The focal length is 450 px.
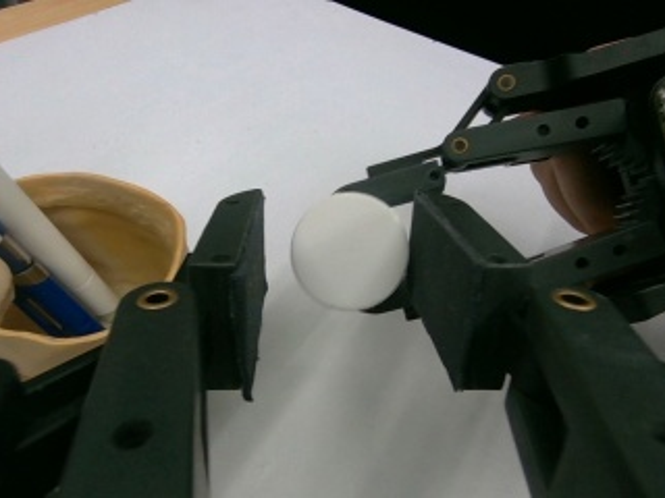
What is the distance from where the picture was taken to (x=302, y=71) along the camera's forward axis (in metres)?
0.371

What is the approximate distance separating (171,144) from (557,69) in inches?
9.16

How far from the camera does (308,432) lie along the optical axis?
186mm

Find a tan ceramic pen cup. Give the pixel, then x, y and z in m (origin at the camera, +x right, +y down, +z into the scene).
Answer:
(111,223), at (-0.085, -0.010, 0.168)

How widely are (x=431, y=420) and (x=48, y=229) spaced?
17.0 cm

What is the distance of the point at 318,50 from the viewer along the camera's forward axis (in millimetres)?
399

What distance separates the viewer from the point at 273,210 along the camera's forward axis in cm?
26.5

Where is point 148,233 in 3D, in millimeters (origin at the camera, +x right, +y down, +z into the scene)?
(-69, -6, 165)

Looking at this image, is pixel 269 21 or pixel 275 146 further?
pixel 269 21

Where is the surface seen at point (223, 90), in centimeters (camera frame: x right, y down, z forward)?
(-8.4, -12.1, 34.0)

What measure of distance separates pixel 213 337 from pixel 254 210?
0.031 meters

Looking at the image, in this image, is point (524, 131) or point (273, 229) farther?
point (273, 229)

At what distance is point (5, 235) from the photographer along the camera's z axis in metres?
0.139

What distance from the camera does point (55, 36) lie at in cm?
35.8

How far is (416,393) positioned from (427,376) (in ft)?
0.034

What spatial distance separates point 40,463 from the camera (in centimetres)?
6.1

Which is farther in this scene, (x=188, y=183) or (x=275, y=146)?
(x=275, y=146)

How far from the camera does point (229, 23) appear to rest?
1.346 ft
